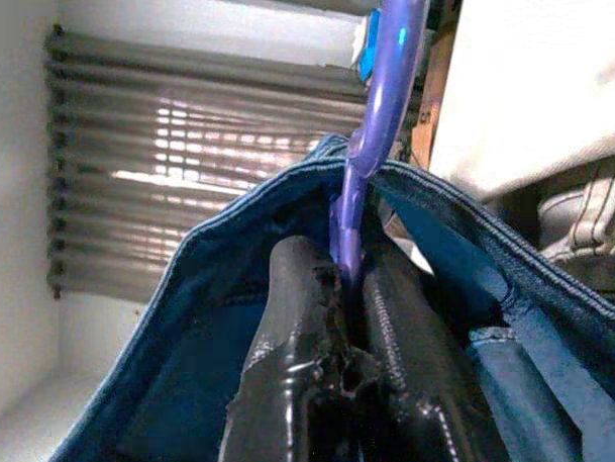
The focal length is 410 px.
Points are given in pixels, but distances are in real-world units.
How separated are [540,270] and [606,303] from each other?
0.62 inches

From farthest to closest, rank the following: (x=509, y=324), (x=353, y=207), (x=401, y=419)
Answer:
(x=509, y=324) > (x=353, y=207) > (x=401, y=419)

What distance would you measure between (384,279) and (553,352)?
6.3 cm

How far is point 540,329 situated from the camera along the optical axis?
10.5 cm

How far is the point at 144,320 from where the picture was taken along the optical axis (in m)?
0.109

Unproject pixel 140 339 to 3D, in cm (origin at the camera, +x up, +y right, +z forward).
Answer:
(-2.8, -4.4, 10.8)

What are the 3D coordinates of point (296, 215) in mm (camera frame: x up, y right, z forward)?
(4, -3, 108)

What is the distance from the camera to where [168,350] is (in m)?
0.116

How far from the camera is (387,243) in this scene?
0.088 metres

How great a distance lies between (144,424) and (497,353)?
104mm

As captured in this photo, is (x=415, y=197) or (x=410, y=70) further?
(x=415, y=197)

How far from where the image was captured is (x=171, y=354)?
117 millimetres

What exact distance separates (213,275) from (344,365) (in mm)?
65

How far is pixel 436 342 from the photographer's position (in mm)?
61

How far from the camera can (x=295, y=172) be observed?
10.0 centimetres

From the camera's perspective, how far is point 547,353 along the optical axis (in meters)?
0.106

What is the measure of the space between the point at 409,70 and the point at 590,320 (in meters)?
0.073

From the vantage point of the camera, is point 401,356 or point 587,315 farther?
point 587,315

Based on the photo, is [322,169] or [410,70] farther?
[322,169]

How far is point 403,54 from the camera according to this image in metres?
0.059

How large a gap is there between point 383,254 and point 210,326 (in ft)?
0.212

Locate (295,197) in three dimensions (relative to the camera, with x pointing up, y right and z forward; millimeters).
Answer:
(9, -3, 105)

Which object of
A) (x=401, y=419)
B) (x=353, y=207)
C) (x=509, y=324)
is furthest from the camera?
(x=509, y=324)
